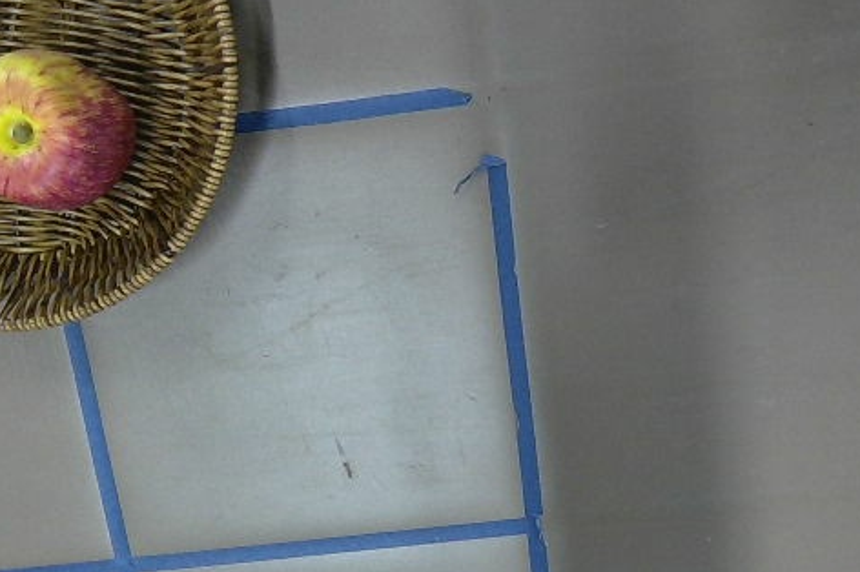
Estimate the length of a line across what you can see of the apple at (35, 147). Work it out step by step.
Real size ≈ 6.8 cm
Opposite edges: (6, 197), (84, 66)
Size in the image = √((84 − 6)² + (197 − 66)²) = 152 px
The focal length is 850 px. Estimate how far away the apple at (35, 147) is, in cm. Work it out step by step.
Distance = focal length × real size ÷ size in the image = 850 × 6.8 ÷ 152 = 38.0 cm
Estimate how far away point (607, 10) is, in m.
0.417
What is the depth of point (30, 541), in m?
0.498
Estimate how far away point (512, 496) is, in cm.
48.7
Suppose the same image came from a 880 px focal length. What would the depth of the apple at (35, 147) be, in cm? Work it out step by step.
Distance = focal length × real size ÷ size in the image = 880 × 6.8 ÷ 152 = 39.4 cm
